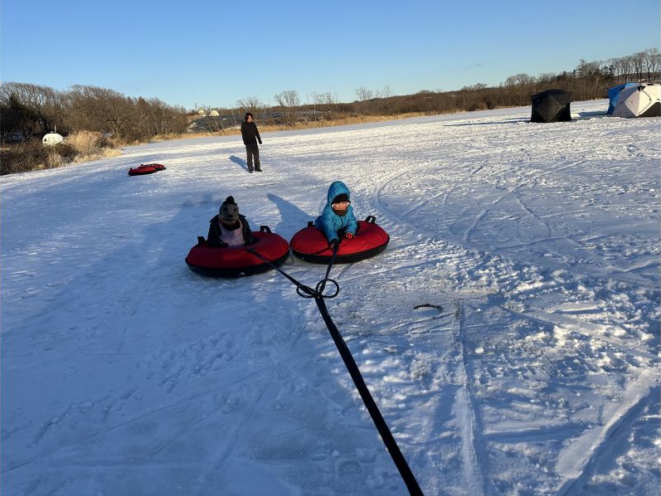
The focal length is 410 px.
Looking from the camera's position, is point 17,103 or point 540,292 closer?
point 540,292

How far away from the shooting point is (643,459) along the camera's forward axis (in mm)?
2041

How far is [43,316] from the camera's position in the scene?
418cm

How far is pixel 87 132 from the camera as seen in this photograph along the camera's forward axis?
92.8 ft

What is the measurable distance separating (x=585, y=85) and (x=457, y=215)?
155 ft

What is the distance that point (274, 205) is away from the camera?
8.41 metres

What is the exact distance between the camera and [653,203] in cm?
580

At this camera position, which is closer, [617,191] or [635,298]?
[635,298]

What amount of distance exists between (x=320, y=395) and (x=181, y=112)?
183 feet

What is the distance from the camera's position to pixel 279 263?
4.73 meters

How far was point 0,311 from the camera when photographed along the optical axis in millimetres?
4379

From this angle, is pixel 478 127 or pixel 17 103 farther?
pixel 17 103

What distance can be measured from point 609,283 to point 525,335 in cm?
130

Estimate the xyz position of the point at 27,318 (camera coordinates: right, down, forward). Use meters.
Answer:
(-3.09, 0.72, 4.16)

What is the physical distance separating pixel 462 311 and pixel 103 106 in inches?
1795

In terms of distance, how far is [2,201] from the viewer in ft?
38.3

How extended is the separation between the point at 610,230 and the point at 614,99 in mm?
19053

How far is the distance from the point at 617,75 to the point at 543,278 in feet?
225

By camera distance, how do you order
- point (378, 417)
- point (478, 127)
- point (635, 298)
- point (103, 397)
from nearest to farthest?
point (378, 417) < point (103, 397) < point (635, 298) < point (478, 127)

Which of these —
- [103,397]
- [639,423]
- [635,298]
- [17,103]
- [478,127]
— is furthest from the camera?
[17,103]

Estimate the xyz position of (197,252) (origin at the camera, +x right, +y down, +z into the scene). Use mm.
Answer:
(-1533, 53, 4709)

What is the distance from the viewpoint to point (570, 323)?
3203mm

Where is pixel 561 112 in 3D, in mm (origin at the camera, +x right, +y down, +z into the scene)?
(11015, -6476, 19498)
